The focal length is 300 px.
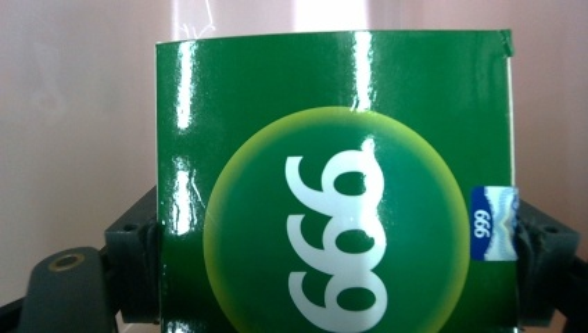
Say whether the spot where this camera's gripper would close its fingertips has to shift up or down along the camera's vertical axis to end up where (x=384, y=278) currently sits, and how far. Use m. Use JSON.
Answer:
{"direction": "down", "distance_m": 0.018}

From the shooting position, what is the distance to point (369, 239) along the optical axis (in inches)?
2.57

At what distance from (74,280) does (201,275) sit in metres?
0.024

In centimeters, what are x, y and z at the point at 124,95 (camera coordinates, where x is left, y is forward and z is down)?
(10.7, 18.9, -4.5)

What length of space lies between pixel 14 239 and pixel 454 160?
0.248 m

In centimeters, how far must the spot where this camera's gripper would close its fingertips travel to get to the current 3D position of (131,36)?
16.2

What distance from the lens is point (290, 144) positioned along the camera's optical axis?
0.216ft

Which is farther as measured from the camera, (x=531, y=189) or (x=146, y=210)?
(x=531, y=189)

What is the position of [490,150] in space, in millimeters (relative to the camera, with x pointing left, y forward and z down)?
(-43, 65, -3)

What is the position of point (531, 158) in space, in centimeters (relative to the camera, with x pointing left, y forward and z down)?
(-15.3, 19.3, -0.5)

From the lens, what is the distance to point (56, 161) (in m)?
0.188

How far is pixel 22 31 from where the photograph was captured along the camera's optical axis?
187 mm

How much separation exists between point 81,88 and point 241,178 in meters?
0.180

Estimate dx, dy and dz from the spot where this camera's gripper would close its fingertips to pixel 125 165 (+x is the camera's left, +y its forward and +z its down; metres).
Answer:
(0.115, 0.077, -0.007)

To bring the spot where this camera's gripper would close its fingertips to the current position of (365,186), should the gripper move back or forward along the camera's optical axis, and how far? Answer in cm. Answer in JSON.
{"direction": "back", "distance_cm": 4.7}

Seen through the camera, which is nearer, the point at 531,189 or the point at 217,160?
the point at 217,160

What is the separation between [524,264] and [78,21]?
0.821 feet

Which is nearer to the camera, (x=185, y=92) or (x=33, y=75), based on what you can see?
(x=185, y=92)

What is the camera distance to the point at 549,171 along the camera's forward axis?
193mm

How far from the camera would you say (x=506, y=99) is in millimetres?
65

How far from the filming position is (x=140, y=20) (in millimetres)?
190

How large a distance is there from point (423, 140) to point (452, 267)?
0.028m

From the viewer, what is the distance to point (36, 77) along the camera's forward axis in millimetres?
187

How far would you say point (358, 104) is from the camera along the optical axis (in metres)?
0.065
